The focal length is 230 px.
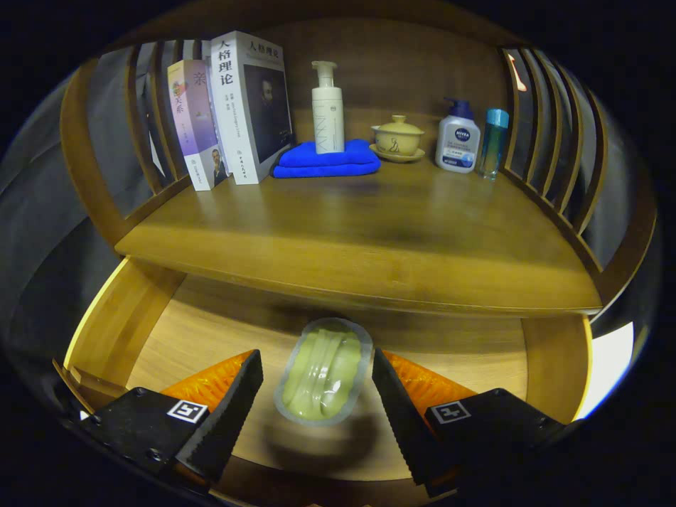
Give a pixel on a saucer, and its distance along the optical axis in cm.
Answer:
(400, 158), 30.4 cm

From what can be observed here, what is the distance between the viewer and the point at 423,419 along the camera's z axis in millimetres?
62

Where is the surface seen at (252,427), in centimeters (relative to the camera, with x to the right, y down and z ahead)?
(-7.5, 18.2, 14.3)

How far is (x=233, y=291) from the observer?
270 mm

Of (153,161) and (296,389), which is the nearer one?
(296,389)

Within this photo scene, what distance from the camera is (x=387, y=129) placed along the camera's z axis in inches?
10.92

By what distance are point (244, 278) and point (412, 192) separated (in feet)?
0.655

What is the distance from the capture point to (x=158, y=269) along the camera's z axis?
229 millimetres

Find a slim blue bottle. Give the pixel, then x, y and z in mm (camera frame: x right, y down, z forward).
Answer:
[493, 142], at (235, -192, 250)

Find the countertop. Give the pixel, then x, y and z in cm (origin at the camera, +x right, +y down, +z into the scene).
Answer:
(361,225), at (2.0, -2.7, 19.2)

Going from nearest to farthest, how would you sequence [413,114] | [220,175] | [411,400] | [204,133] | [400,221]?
[411,400]
[400,221]
[204,133]
[220,175]
[413,114]

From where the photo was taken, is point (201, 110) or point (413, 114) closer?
point (201, 110)

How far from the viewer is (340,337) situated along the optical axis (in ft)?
0.654

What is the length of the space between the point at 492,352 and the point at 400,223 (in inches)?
7.90

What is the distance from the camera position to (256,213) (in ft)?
0.691

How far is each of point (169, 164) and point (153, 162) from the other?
0.033 m

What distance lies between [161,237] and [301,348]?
19.1cm

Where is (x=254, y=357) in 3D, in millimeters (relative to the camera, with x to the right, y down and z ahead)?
(-50, 72, 121)

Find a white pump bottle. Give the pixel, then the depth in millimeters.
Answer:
(328, 111), 260 millimeters

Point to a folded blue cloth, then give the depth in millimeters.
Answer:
[327,160], 266 millimeters

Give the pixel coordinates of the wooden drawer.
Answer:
(140,318)

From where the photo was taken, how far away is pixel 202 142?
0.223 metres

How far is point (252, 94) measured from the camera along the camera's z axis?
0.655 ft
